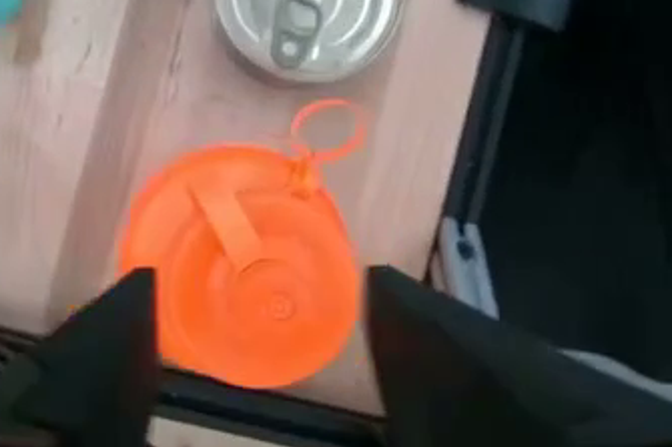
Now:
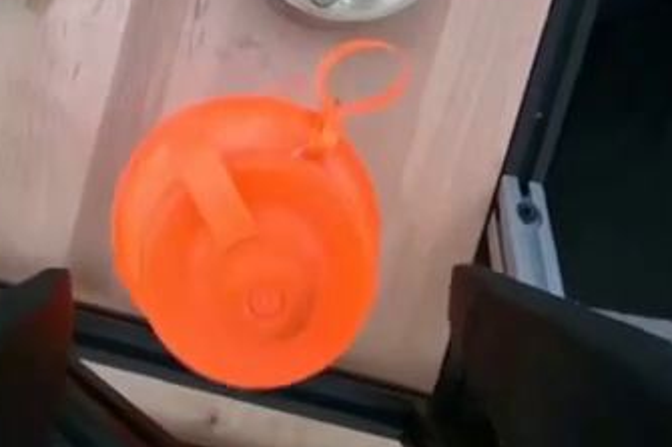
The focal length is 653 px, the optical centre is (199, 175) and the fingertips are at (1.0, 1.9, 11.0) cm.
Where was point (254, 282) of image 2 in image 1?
[268, 295]
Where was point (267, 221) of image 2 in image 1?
[273, 247]
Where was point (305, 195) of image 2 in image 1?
[302, 226]
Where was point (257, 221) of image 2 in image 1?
[266, 246]
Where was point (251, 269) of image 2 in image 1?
[265, 285]
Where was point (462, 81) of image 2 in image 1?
[406, 134]
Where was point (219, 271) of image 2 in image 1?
[235, 289]
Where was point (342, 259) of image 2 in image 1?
[332, 279]
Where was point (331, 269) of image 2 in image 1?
[325, 287]
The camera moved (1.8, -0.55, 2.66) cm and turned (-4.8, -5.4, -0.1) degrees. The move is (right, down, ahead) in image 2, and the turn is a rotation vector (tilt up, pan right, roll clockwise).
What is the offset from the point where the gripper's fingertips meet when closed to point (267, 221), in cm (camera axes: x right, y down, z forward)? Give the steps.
Same point in image 1: (273, 247)
Lens distortion: small
Without the rotation = (273, 247) rotated by (4.8, 5.4, 0.1) degrees = (336, 193)
Shift in x = 336 − 267 = 69 px
Pixels from centre = 336 − 199 = 137 px
Depth = (focal length × move right − pixels from centre × move ahead) ÷ shift = (653 × 1.8 − 137 × 2.66) ÷ 69 = (1175.4 − 364.42) ÷ 69 = 810.98 ÷ 69 = 11.8 cm
Right of the camera = (x − centre x) × depth ÷ focal length = (267 − 199) × 11.8 ÷ 653 = 1.2 cm
Down from the camera = (y − centre y) × depth ÷ focal length = (221 − 175) × 11.8 ÷ 653 = 0.8 cm
Offset = (right, down, depth) − fingertips = (1.2, 0.8, 11.8) − (1.0, 1.9, 11.0) = (0.2, -1.1, 0.8) cm
If I closed now, would that point be between the fingertips? maybe
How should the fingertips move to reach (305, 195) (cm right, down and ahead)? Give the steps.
Same point in image 1: (302, 226)
Lens distortion: small
Without the rotation = (302, 226) rotated by (4.8, 5.4, 0.1) degrees = (366, 172)
Shift in x = 366 − 305 = 61 px
Pixels from centre = 366 − 199 = 167 px
Depth = (focal length × move right − pixels from centre × move ahead) ÷ shift = (653 × 1.8 − 167 × 2.66) ÷ 61 = (1175.4 − 444.22) ÷ 61 = 731.18 ÷ 61 = 12.0 cm
Right of the camera = (x − centre x) × depth ÷ focal length = (305 − 199) × 12.0 ÷ 653 = 1.9 cm
Down from the camera = (y − centre y) × depth ÷ focal length = (195 − 175) × 12.0 ÷ 653 = 0.4 cm
Offset = (right, down, depth) − fingertips = (1.9, 0.4, 12.0) − (1.0, 1.9, 11.0) = (0.9, -1.5, 1.0) cm
If I closed now, would that point be between the fingertips? no
